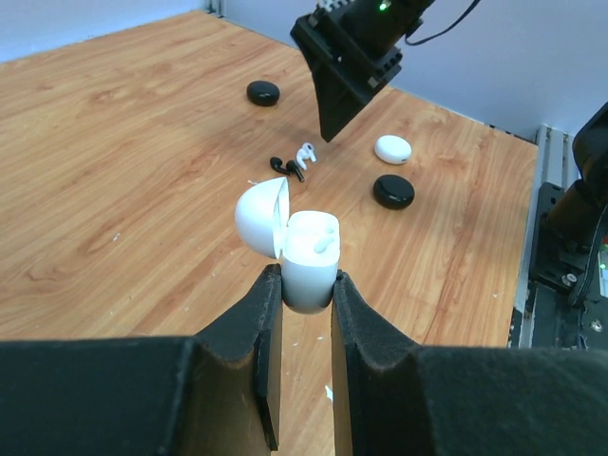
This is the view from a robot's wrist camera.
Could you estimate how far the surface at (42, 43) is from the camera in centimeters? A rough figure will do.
Approximately 56 cm.
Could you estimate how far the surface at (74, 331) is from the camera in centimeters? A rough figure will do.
Approximately 27 cm.
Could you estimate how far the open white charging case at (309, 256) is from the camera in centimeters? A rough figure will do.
Approximately 12 cm.
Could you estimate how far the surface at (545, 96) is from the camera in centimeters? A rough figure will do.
Approximately 64 cm.
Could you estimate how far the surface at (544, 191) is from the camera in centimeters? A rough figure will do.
Approximately 50 cm.
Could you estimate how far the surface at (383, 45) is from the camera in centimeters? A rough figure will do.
Approximately 35 cm.
